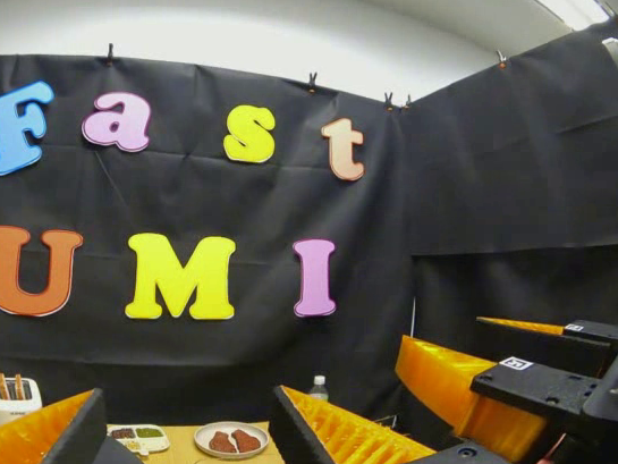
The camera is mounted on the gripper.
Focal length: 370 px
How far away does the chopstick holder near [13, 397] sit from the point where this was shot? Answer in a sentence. The range from the camera to the chopstick holder near [13, 397] is 22 inches.
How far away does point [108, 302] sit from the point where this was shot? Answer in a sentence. The range from the camera to point [108, 302] is 38 inches.
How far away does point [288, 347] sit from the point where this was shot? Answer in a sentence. The range from the camera to point [288, 347] is 45 inches.
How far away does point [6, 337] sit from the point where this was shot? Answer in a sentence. The range from the camera to point [6, 337] is 30 inches.
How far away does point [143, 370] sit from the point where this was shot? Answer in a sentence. The range from the camera to point [143, 370] is 38 inches.
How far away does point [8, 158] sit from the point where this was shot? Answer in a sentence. The range from the camera to point [8, 158] is 33 inches.
